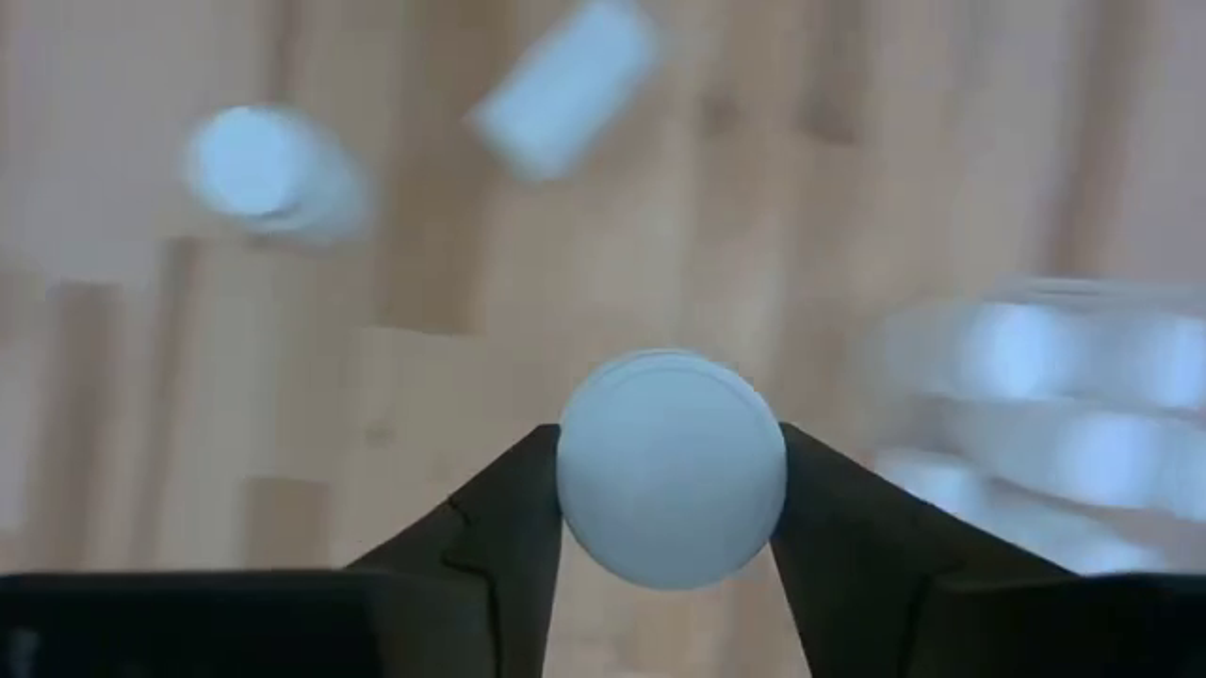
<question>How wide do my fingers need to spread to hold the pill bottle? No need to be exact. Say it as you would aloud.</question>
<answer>Three centimetres.</answer>
